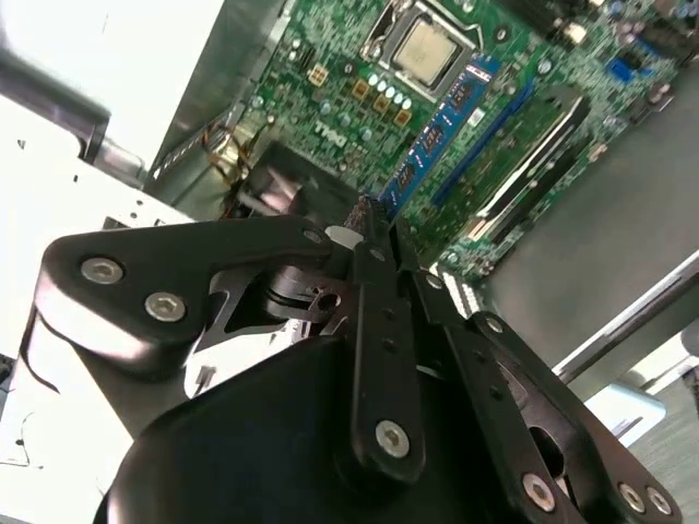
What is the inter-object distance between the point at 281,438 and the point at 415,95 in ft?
0.962

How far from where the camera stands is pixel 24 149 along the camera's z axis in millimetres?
182

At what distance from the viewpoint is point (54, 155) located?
182 millimetres

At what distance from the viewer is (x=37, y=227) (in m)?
0.384

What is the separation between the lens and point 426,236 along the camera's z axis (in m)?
0.329

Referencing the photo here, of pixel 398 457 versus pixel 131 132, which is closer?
pixel 398 457

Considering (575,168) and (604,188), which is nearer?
(604,188)

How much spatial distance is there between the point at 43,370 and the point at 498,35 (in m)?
0.317

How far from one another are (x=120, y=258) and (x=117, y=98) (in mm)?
137

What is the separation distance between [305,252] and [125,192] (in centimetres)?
12.3

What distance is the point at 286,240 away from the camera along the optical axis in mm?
108

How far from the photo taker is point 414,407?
2.89 inches

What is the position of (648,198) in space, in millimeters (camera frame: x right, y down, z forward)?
(193, -39, 276)

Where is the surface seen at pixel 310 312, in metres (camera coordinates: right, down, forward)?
(-0.010, 0.015, 0.116)

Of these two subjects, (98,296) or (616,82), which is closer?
(98,296)

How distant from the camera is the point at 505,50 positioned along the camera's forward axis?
0.975 feet

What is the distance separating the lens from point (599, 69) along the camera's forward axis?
0.984ft

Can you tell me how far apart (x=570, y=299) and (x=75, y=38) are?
1.013 ft

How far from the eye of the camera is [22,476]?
1.709 m

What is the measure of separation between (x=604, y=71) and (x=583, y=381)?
215 millimetres

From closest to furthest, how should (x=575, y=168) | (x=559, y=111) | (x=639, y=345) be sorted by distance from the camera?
1. (x=639, y=345)
2. (x=559, y=111)
3. (x=575, y=168)

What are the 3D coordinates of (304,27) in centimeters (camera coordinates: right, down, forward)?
(-3.0, -15.8, 29.4)

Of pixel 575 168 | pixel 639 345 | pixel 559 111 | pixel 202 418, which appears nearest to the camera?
pixel 202 418
